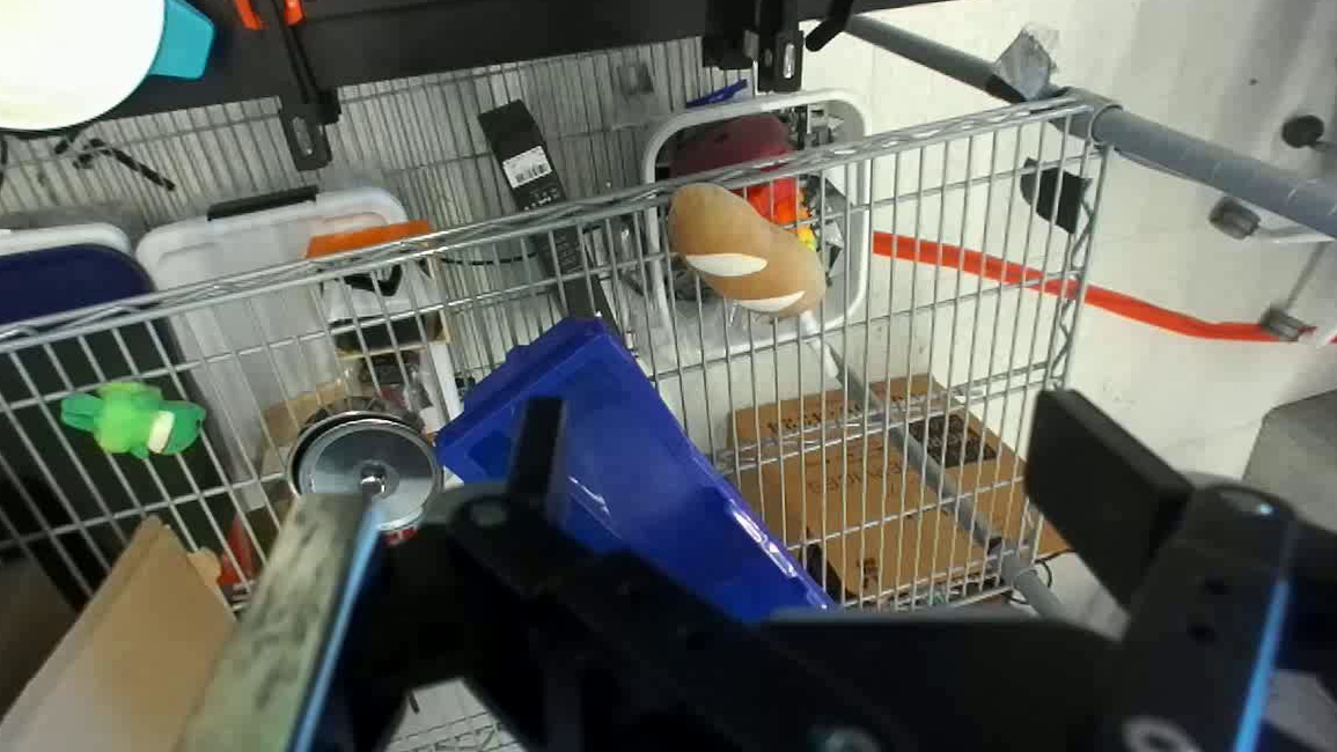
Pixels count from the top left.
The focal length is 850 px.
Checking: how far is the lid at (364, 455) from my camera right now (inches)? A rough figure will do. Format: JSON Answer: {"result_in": 23}
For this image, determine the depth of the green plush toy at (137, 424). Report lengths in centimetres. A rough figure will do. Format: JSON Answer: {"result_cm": 53}
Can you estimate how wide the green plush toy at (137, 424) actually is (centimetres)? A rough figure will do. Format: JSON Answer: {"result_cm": 4}
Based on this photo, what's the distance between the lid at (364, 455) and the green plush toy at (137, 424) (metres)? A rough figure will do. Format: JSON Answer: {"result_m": 0.14}
